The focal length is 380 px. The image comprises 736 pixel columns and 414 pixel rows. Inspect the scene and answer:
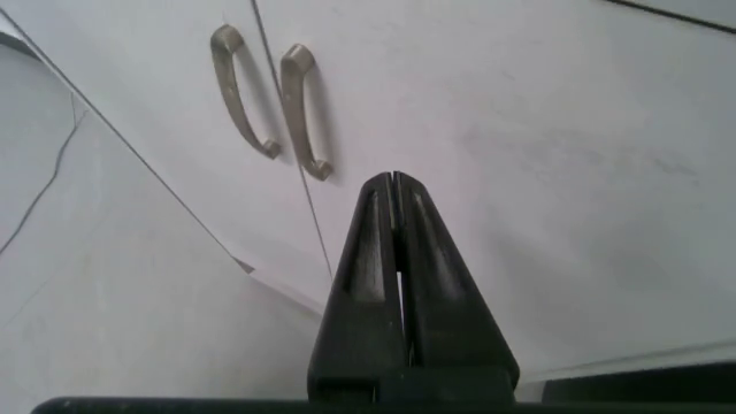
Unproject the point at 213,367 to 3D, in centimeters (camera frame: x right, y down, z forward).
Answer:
(-34.0, 37.9, 85.2)

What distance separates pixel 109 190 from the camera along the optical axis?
1.08 meters

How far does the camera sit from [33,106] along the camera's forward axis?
123.8 centimetres

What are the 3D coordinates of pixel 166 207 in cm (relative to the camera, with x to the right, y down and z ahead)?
(-54.4, 1.6, 104.1)

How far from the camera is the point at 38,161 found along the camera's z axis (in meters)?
1.15

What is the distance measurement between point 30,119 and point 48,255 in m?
0.53

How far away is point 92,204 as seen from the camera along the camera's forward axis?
41.95 inches

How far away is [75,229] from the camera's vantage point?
1031mm

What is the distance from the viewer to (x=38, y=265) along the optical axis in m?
0.99

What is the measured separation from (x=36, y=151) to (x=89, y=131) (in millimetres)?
169

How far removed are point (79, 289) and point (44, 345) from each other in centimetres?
14.4

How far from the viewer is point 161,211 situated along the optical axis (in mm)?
1037

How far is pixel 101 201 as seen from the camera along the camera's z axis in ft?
3.49

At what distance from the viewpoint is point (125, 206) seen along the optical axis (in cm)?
105.3

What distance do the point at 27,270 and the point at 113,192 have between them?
0.929 ft

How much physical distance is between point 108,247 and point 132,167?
0.25 metres

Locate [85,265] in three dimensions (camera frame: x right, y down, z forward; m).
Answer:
(-0.724, 0.167, 0.979)

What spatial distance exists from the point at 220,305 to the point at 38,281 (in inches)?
19.78

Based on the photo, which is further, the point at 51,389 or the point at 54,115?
the point at 54,115
